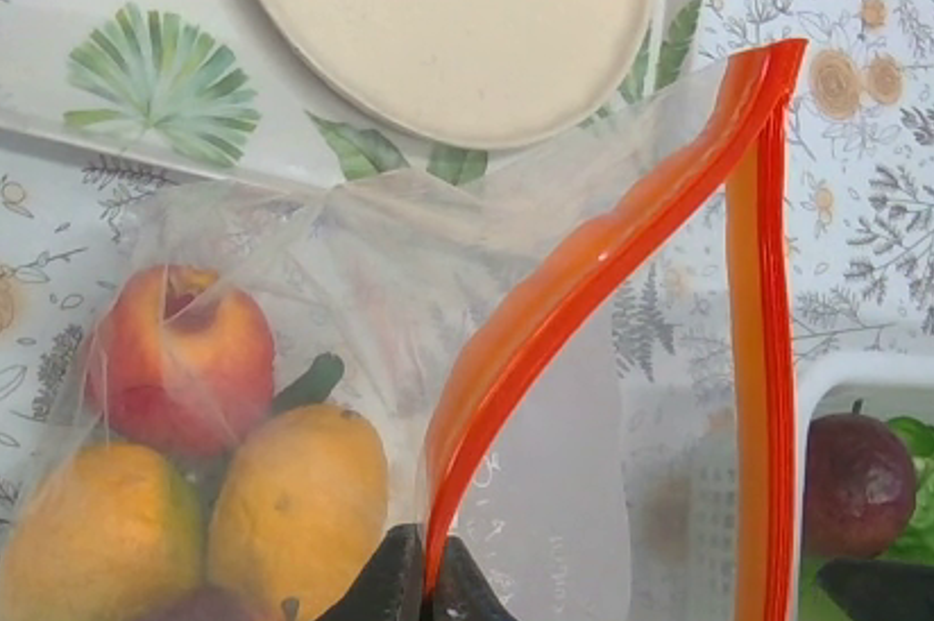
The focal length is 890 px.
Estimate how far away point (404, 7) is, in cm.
37.1
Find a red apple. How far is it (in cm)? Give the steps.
Position in the image: (175, 359)
Edge pixels: (91, 344), (272, 377)
Span in pixels = √((272 - 91)² + (377 - 344)²) = 184 px
Physical span ≈ 6.0 cm
Distance from the camera = focal length × physical span / span in pixels = 890 × 6.0 / 184 = 29.0 cm
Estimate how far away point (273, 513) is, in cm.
27.5
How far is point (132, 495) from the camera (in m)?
0.27
